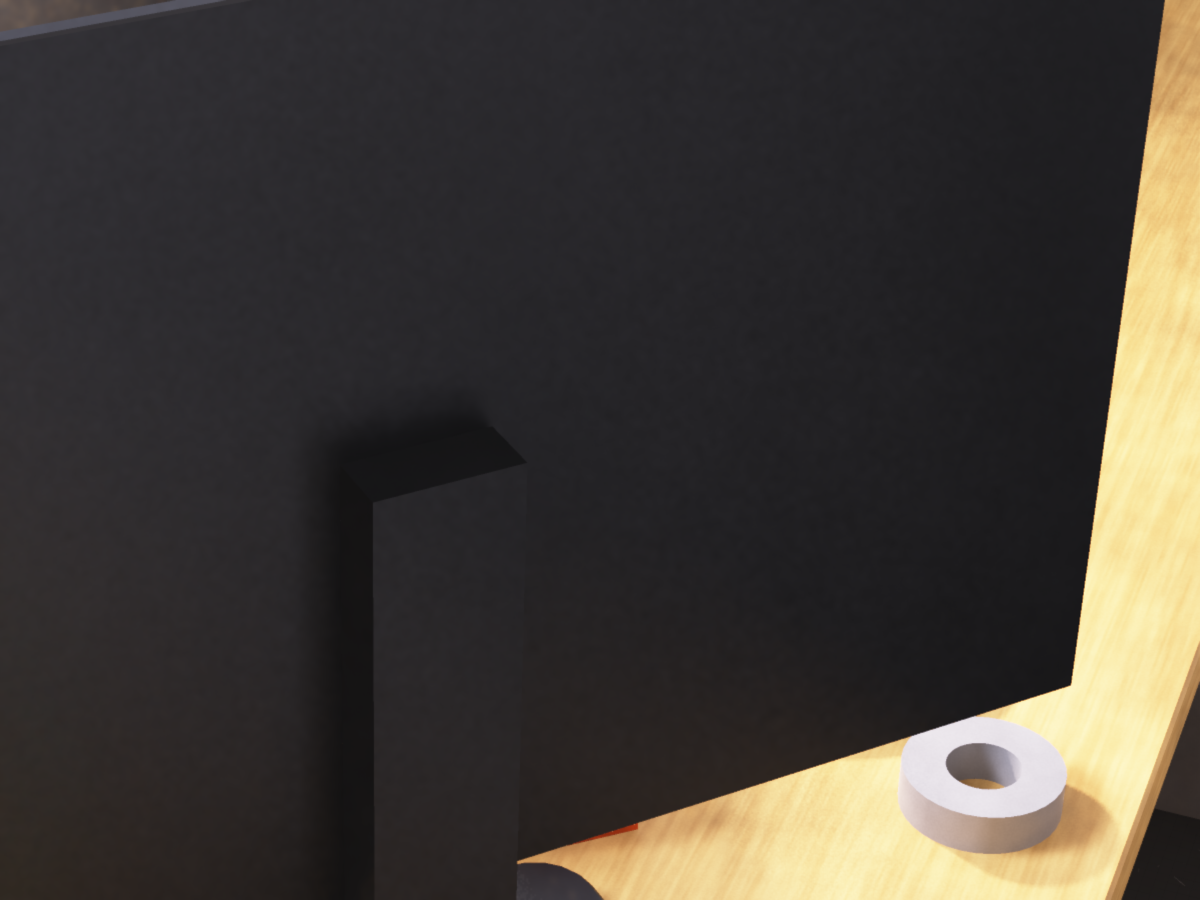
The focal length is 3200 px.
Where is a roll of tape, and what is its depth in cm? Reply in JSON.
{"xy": [976, 809], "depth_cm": 131.0}
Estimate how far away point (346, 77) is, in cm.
96.1
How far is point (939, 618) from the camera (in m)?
1.206
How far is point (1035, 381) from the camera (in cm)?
116.9
